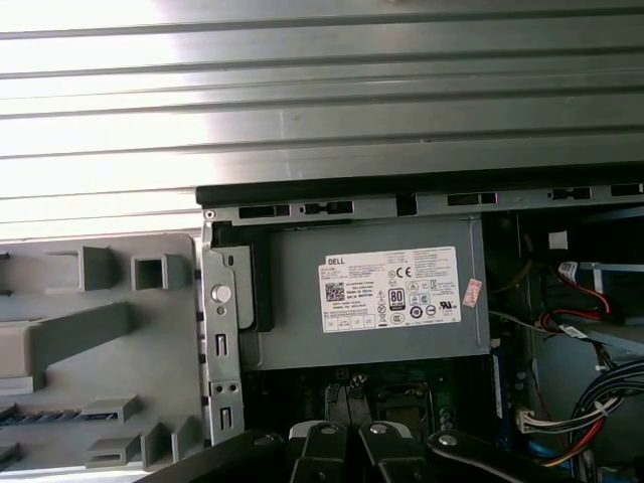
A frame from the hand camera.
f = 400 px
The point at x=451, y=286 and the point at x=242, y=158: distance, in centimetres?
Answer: My estimate is 24.1 centimetres.
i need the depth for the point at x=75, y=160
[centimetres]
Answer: It's about 37.8 centimetres away.
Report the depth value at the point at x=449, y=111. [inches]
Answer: About 15.1 inches.
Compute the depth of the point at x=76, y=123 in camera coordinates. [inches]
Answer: Looks like 14.9 inches.
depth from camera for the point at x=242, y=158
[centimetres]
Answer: It's roughly 38.1 centimetres from the lens.
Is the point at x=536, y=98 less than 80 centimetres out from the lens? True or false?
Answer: True.
